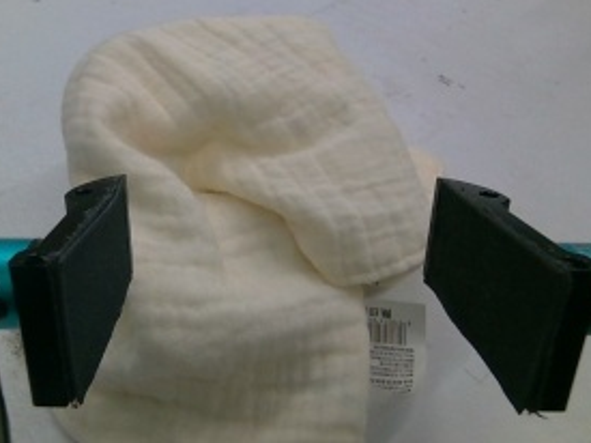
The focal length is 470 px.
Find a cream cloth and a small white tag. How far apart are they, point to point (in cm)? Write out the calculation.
Cream cloth: pixel (252, 239), depth ≈ 14.5 cm
Small white tag: pixel (396, 343), depth ≈ 15.4 cm
Gap across the image ≈ 6.0 cm
Depth gap = 15.4 - 14.5 = 0.9 cm
Total distance = sqrt(gap across the image^2 + depth gap^2) = sqrt(6.0^2 + 0.9^2) = 6.1 cm
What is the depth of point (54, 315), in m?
0.068
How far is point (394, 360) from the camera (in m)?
0.153
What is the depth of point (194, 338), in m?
0.111
